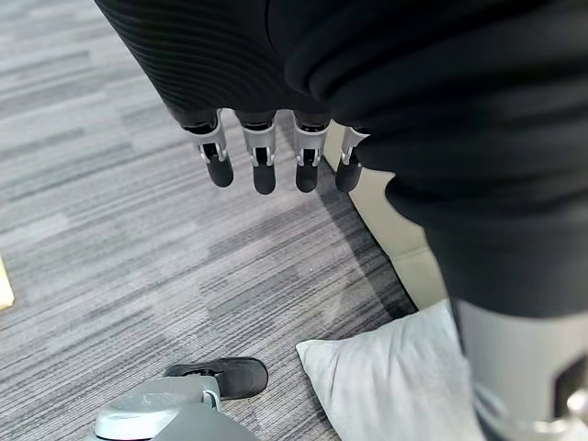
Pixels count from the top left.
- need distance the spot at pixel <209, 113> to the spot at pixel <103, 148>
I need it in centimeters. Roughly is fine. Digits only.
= 69
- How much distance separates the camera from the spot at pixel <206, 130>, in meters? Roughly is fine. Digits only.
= 0.13
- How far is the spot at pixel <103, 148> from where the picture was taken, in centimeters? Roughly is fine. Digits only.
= 64
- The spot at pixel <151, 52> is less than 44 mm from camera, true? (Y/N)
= N.
